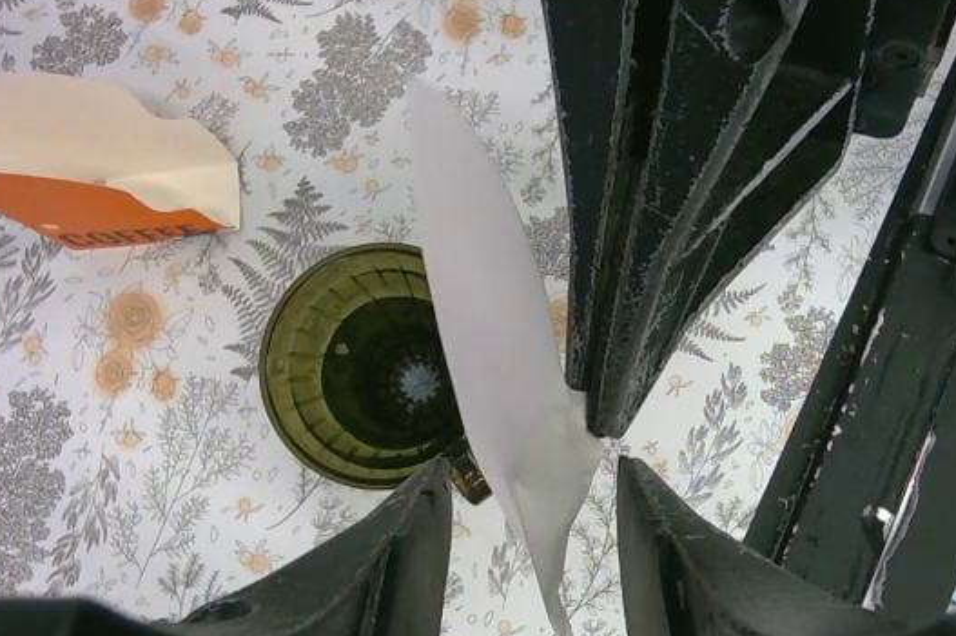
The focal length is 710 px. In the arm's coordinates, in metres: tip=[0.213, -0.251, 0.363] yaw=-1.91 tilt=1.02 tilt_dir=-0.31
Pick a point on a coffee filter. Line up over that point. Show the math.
Coffee filter: pixel (485, 308)
Spot straight below the gripper: (531, 476)
Gap right in the image ≈ -0.008 m
Gap up in the image ≈ 0.032 m
Image right, in the arm's axes = (cos(yaw), sin(yaw)) = (cos(-1.91), sin(-1.91)) = (-0.333, -0.943)
Image up, in the arm's axes = (-sin(yaw), cos(yaw)) = (0.943, -0.333)
Move = gap right * image right + gap up * image up = -0.008 * (-0.333, -0.943) + 0.032 * (0.943, -0.333) = (0.033, -0.003) m
New position = tip + move = (0.213, -0.251) + (0.033, -0.003) = (0.246, -0.254) m
Length of the move = sqrt(0.033^2 + (-0.003)^2) = 0.033 m
Lined up to begin with (within 0.02 m)? 0.033 >= 0.02, so no
